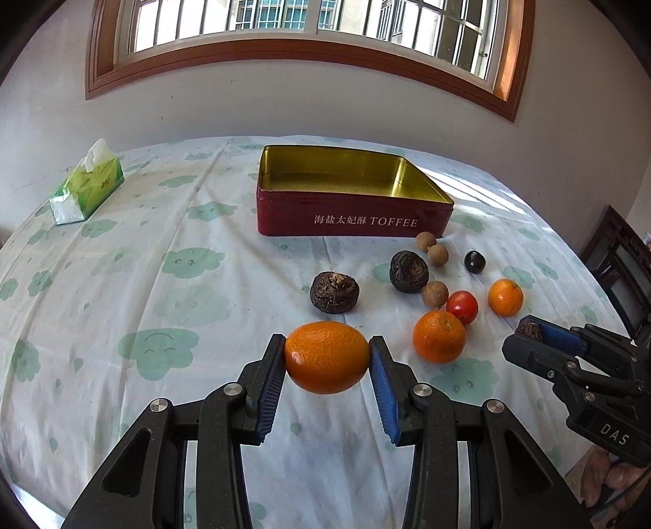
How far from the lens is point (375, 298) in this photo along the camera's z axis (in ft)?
0.701

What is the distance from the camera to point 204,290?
7.73 inches

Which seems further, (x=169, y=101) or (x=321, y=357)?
(x=169, y=101)

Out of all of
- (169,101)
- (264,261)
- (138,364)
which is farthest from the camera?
(169,101)

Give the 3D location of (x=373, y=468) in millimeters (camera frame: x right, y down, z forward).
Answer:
(28, 118, 110)

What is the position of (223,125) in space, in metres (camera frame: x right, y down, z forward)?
(-0.303, -0.416, 0.627)

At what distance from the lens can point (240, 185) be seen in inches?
13.69

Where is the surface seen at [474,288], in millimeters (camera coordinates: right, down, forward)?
(163, 24, 241)

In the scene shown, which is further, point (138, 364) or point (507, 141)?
point (507, 141)

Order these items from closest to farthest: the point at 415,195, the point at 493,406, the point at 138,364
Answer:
the point at 493,406 → the point at 138,364 → the point at 415,195

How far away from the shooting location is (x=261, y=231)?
261 millimetres

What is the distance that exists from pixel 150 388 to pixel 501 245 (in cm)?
45.7

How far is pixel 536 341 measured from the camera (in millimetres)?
103

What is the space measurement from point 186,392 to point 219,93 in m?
0.751

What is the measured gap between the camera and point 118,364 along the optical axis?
0.130 meters

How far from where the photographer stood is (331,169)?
1.315ft

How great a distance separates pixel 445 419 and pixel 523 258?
0.378 meters

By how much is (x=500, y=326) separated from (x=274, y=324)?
21.5 cm

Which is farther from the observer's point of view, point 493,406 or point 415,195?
point 415,195

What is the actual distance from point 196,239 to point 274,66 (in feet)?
1.968

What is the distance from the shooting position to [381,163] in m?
0.405

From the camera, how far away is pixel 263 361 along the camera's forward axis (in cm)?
9.3

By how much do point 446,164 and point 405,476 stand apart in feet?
2.316
